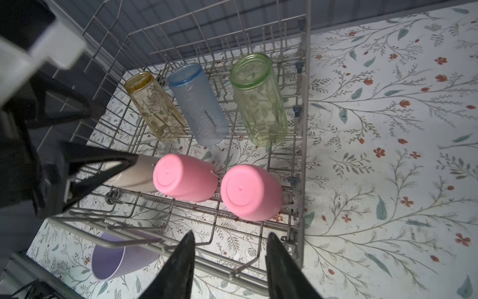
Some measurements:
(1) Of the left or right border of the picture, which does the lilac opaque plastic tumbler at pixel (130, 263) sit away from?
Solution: right
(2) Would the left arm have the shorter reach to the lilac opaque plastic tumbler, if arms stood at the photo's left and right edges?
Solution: yes
